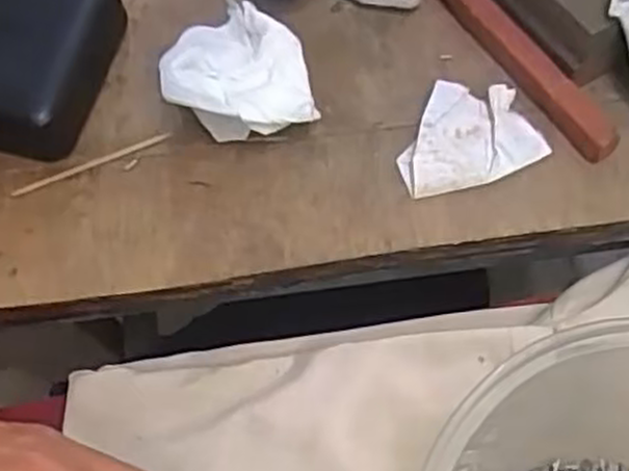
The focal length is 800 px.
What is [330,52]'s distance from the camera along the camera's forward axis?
334mm

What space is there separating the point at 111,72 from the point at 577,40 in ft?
0.578

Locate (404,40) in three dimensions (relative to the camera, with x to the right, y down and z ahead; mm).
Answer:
(37, -77, 331)

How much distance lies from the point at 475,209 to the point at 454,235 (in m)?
0.014

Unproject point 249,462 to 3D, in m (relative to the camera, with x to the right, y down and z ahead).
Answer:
(-0.022, 0.078, 0.272)

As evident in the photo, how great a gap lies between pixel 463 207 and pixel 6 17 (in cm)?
17.6

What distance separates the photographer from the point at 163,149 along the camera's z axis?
1.012 feet

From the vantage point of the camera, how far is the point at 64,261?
0.948ft

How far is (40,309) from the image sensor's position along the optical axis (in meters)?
0.285

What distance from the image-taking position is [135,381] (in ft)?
0.965

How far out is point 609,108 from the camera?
308 mm

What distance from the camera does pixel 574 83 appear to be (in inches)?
12.04

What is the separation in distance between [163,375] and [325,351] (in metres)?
0.060

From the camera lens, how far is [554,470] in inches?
10.57

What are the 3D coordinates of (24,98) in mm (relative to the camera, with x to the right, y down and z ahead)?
(-100, -46, 297)

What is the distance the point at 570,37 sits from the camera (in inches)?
11.67

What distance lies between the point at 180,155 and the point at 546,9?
144 mm
